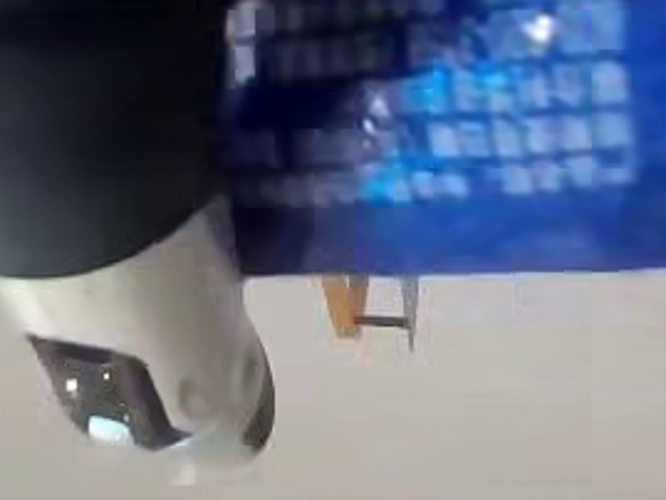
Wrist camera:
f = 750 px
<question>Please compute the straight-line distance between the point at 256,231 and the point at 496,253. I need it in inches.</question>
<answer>1.2 inches</answer>
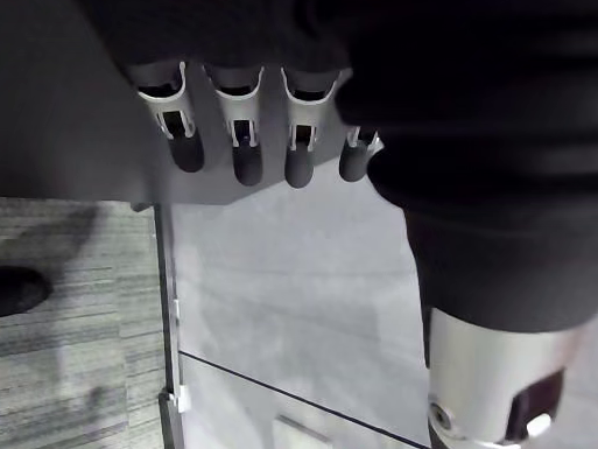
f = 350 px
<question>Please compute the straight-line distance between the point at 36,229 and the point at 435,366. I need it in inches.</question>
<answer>27.5 inches</answer>
